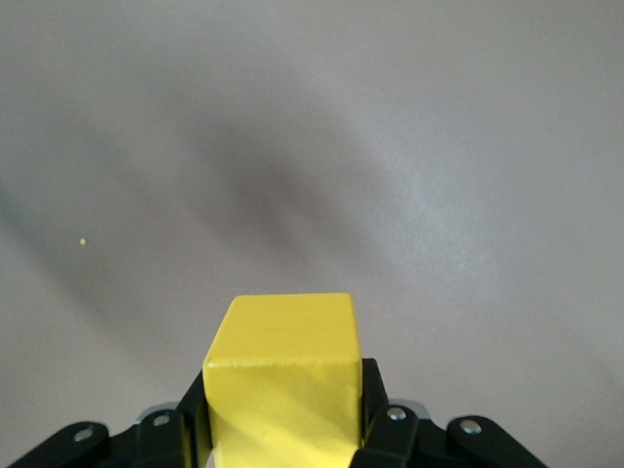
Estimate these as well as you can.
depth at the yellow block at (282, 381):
12.3 cm
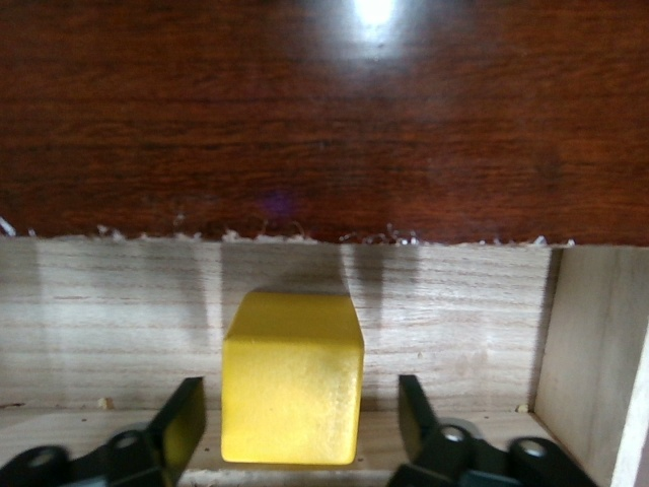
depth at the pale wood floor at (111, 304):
17.9 cm
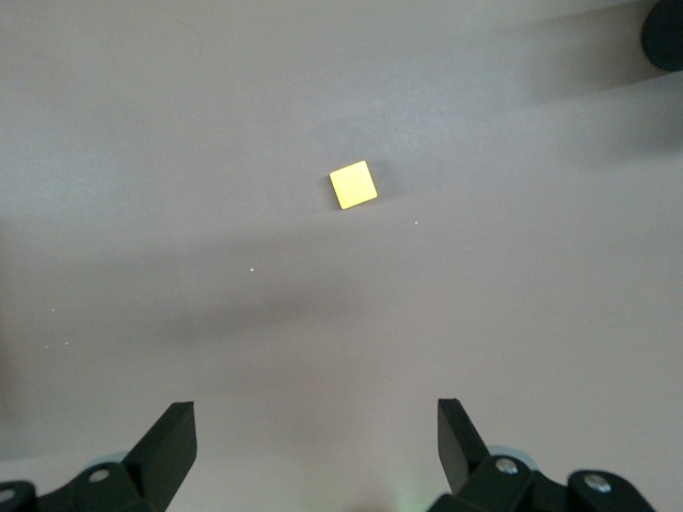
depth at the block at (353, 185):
53.2 cm
